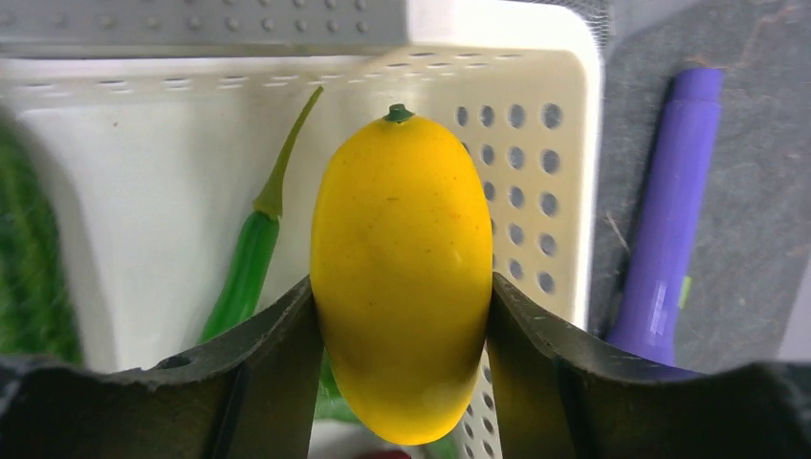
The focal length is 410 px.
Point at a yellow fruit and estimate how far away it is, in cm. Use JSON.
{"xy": [401, 251], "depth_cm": 10.5}
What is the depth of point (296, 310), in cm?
10.7
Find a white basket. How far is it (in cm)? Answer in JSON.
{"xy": [159, 131], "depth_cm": 13.9}
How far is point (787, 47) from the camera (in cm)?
34.0
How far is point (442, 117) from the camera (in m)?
0.178
